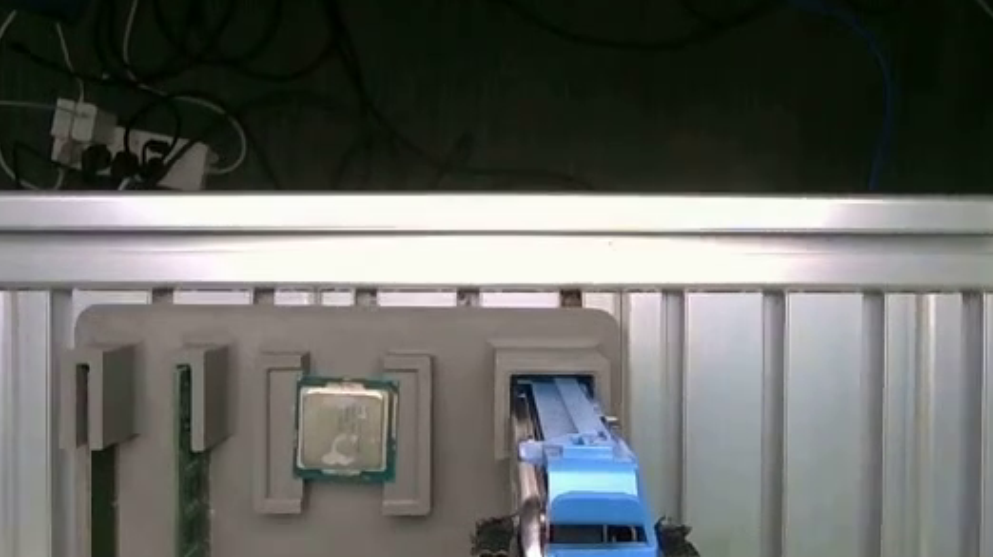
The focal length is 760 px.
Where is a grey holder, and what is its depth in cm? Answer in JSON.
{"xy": [461, 337], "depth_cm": 28.3}
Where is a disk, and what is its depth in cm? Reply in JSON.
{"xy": [569, 424], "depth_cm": 19.0}
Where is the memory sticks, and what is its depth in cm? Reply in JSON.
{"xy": [191, 500], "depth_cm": 26.6}
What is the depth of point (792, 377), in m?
0.29
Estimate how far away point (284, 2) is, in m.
1.09
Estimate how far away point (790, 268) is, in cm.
29.2
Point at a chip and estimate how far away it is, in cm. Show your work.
Position in the image: (347, 428)
Opposite edges: (296, 427), (395, 432)
Span in the image = √((395 − 296)² + (432 − 427)²) = 99 px
Actual span ≈ 3.6 cm
Distance = focal length × actual span ÷ span in the image = 760 × 3.6 ÷ 99 = 27.6 cm
